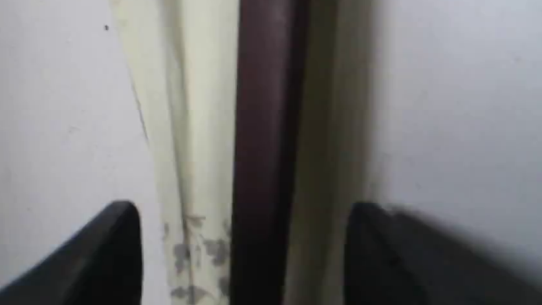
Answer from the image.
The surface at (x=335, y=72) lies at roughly 13.4 centimetres from the camera.
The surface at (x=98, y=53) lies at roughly 22.9 centimetres from the camera.
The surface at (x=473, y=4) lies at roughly 11.0 centimetres from the camera.
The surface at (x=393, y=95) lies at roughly 12.4 centimetres from the camera.
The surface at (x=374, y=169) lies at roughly 12.8 centimetres from the camera.
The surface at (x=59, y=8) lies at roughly 25.6 centimetres from the camera.
